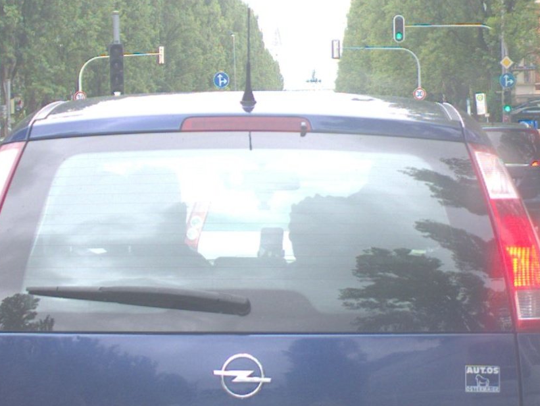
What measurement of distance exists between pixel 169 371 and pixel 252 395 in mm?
191

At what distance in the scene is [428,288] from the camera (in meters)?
5.44

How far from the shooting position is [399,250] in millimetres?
5534

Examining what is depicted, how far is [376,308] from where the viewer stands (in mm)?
5391

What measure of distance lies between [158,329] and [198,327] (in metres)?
0.26

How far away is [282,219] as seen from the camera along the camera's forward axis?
24.0ft

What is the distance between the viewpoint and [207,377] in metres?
4.95

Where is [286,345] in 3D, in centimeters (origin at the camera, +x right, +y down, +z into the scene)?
(4, 31, 501)

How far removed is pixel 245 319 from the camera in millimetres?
4996

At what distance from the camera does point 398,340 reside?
508cm

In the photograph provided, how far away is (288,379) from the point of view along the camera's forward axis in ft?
16.2

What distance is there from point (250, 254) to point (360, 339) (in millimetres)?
505

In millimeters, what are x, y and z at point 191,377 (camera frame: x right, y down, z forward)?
(-173, 380, 4956)

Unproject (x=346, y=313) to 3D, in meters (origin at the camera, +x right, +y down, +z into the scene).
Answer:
(0.18, 0.26, 5.41)

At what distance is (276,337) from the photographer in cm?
501
